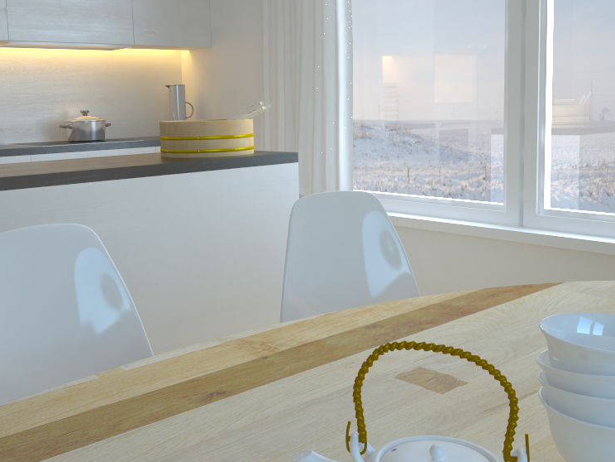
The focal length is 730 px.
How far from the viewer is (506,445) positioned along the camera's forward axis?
61cm

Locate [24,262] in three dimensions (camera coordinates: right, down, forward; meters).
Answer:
(-0.58, 0.06, 1.48)

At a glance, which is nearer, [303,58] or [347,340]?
[347,340]

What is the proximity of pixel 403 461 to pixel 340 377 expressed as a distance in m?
0.49

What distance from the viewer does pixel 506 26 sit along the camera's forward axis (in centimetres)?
339

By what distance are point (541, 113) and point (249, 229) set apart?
1.48 metres

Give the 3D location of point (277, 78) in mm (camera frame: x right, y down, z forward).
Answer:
(-180, -912, 4335)

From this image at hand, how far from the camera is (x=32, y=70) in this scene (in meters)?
4.50

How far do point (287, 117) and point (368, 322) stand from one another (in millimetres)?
3069

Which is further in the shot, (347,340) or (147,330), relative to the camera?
(147,330)

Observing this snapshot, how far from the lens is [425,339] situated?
1283mm

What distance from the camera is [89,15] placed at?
4.31 meters

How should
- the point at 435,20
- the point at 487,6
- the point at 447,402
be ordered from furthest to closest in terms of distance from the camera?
the point at 435,20
the point at 487,6
the point at 447,402

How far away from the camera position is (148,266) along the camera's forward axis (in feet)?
8.17

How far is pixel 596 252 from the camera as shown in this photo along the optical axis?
3.09 metres

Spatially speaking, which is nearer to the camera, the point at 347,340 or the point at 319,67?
the point at 347,340

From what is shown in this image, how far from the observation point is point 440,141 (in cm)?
376

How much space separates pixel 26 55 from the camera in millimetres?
4462

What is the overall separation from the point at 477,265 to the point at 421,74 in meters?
1.02

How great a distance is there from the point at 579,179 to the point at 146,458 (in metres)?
2.80

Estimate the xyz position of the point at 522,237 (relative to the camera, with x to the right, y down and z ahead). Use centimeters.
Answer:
(96, 3, 334)

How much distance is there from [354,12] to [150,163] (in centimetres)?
202

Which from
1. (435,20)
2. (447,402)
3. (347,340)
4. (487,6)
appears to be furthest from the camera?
(435,20)
